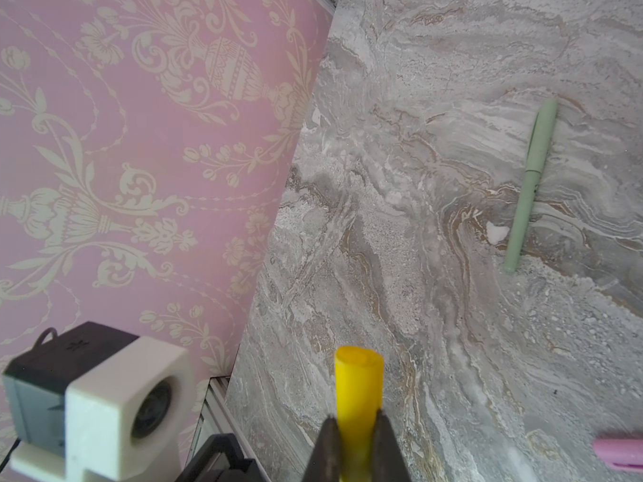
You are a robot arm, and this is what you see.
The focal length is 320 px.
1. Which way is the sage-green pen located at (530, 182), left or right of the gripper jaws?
Right, as far as I can tell.
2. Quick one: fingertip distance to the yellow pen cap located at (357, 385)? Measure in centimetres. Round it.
It's 2 cm.
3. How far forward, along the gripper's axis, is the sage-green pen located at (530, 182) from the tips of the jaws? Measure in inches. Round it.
Close to 8 in.
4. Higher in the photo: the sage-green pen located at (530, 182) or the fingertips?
The sage-green pen located at (530, 182) is higher in the photo.
